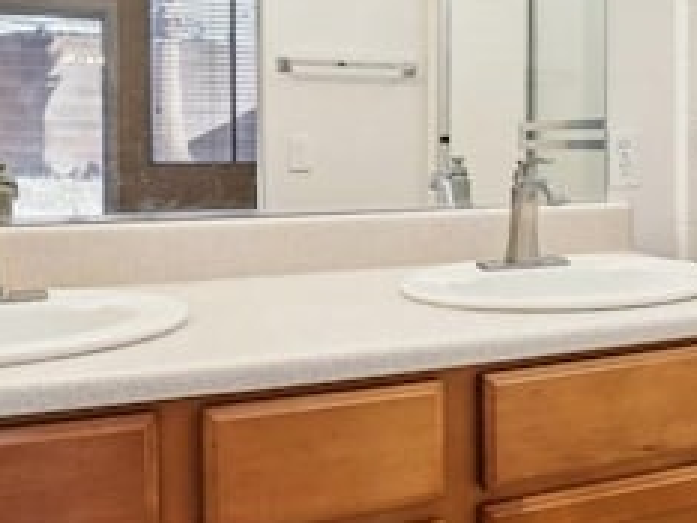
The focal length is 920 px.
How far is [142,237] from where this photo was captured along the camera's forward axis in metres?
1.59

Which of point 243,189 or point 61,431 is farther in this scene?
point 243,189

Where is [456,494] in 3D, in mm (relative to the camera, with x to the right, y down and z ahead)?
(138, 280, 1172)

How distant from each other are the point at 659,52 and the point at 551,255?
1.66 ft

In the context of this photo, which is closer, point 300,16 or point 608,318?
point 608,318

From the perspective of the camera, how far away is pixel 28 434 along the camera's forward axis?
1012 millimetres

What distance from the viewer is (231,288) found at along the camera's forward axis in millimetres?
1537

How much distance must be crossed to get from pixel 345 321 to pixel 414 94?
0.66 meters

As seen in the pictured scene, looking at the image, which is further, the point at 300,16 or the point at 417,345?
the point at 300,16

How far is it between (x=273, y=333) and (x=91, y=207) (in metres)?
0.56

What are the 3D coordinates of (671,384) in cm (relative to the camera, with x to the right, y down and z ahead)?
(44, 17, 123)

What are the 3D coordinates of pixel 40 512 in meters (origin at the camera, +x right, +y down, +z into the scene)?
(-0.29, 0.24, 1.02)

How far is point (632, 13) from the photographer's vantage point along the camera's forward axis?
73.3 inches

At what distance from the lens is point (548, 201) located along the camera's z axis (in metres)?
1.83

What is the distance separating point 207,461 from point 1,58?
84 centimetres

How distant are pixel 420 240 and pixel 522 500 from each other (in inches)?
25.6

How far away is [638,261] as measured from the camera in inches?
66.5

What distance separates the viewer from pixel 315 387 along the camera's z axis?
110 centimetres

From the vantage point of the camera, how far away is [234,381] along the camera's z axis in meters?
1.05

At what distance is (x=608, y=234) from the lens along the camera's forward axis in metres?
1.86

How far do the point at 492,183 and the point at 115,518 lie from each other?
1.01m
